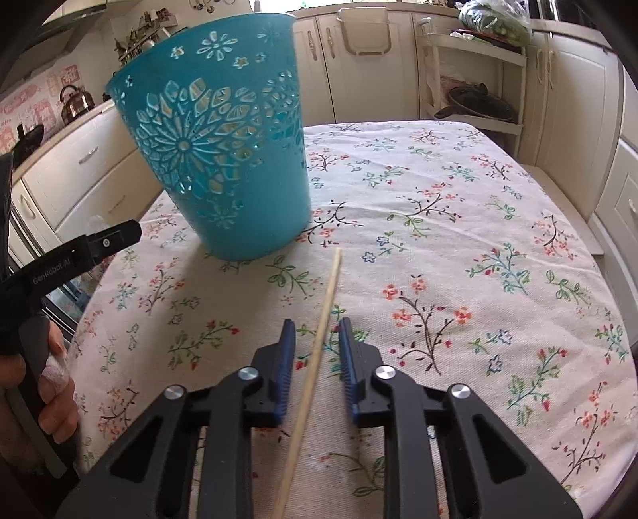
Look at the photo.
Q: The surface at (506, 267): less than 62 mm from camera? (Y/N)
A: N
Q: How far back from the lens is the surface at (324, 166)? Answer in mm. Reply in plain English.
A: It's about 258 mm away.
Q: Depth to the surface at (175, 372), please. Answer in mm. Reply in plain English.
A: Maybe 124 mm.
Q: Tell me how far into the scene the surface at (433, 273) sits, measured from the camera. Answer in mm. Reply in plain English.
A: Around 143 mm.
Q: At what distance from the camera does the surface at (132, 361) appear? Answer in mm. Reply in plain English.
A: I'd estimate 132 mm.
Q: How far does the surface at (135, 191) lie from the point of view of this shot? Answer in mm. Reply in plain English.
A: Approximately 1066 mm.
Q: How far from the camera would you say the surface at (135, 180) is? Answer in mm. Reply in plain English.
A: Around 1050 mm.
